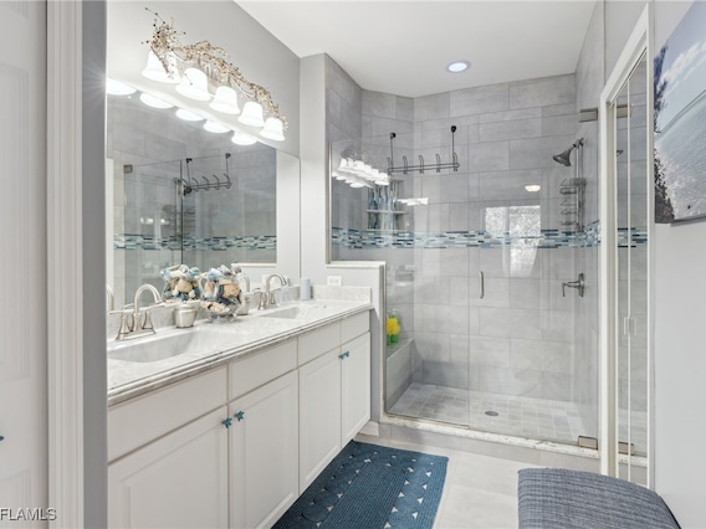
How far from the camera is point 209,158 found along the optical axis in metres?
2.18

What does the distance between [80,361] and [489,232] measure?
9.35ft

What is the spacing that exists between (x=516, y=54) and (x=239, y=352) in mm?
2801

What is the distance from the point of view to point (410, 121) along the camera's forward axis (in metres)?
3.66

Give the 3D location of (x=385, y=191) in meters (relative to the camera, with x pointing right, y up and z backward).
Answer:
(0.27, 0.59, -3.24)

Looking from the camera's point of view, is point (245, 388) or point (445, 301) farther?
point (445, 301)

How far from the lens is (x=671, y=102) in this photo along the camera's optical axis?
1.07m

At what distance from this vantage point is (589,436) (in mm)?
2360

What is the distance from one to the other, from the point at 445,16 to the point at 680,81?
1745 millimetres

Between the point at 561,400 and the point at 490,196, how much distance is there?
162cm

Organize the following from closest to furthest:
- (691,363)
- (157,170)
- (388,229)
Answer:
(691,363)
(157,170)
(388,229)

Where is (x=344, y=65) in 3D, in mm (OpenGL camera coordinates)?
(-57, 1525, -3057)

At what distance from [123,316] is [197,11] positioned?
1560 millimetres

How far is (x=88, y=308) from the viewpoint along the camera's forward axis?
0.89m

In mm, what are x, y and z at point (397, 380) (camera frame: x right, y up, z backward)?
(345, -899, -3079)

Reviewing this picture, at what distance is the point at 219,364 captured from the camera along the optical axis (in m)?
1.37

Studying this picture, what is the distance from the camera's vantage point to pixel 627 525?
1.06 m

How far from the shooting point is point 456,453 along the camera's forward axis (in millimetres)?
2500

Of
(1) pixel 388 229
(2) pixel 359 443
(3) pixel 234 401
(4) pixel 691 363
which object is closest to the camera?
(4) pixel 691 363

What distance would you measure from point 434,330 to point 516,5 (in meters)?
2.32

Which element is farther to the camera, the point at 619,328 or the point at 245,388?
the point at 619,328

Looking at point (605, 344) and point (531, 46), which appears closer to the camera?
point (605, 344)

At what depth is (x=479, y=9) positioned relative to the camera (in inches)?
91.3
